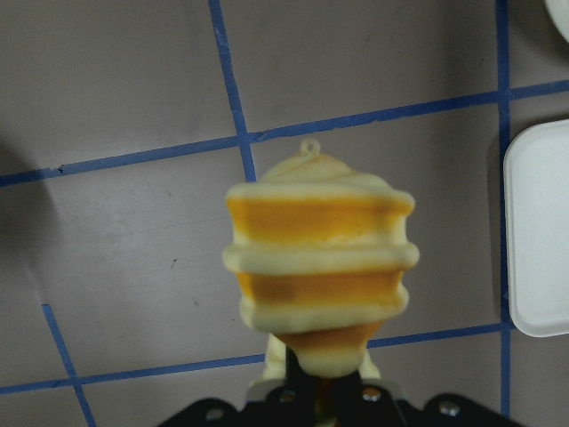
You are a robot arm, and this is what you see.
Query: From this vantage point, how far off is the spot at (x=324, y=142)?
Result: roughly 0.385 metres
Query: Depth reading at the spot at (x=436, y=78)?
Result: roughly 0.365 metres
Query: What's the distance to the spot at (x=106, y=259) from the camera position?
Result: roughly 0.427 metres
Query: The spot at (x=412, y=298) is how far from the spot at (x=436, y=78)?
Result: roughly 0.218 metres
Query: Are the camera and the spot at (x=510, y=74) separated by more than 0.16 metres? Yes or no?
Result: yes
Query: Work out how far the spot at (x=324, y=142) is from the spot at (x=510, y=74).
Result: roughly 0.173 metres
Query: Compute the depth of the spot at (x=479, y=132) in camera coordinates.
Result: roughly 0.379 metres
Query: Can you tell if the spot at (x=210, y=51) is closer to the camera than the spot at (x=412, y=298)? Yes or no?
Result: yes
